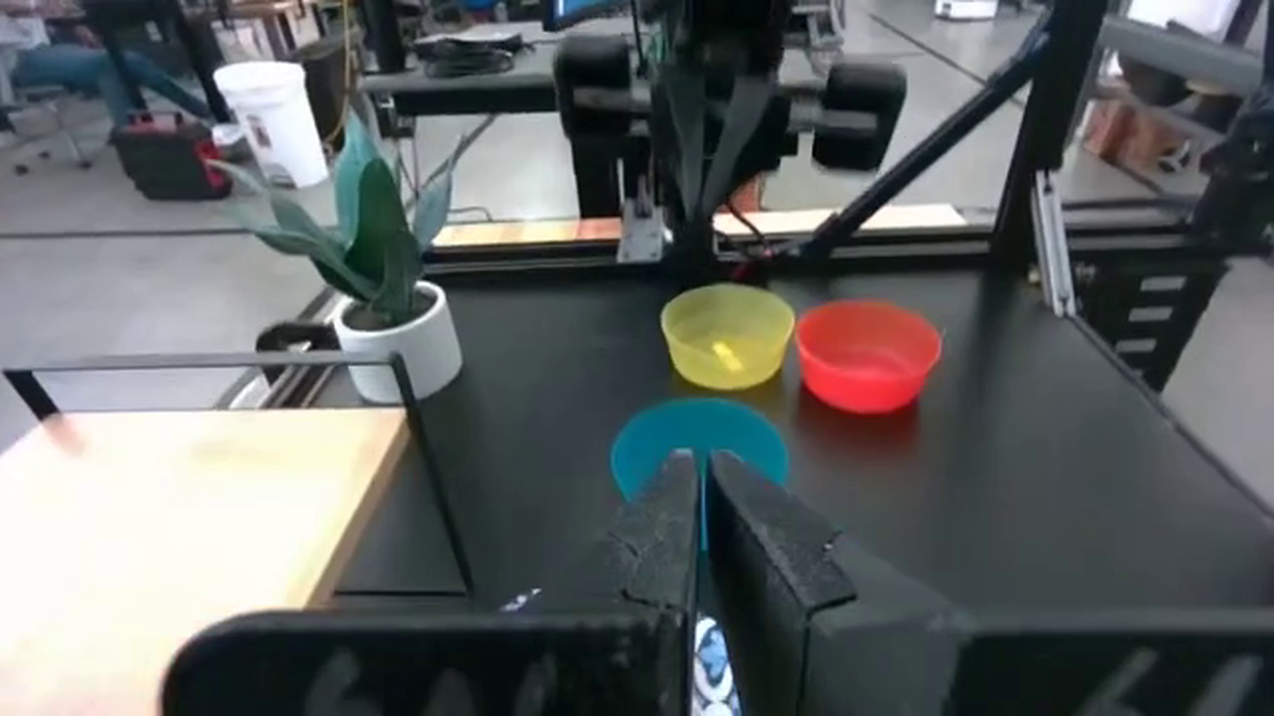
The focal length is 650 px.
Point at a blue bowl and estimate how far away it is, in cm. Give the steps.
Pixel: (701, 424)
Edges: (612, 454), (778, 437)
Size in the image = √((778 - 612)² + (454 - 437)²) = 167 px
Actual size ≈ 11.7 cm
Distance from the camera = focal length × actual size / size in the image = 650 × 11.7 / 167 = 45.5 cm
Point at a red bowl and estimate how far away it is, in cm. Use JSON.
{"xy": [868, 345], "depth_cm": 59.4}
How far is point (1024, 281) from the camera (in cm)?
70.0
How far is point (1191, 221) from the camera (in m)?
0.750
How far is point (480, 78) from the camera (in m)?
1.065
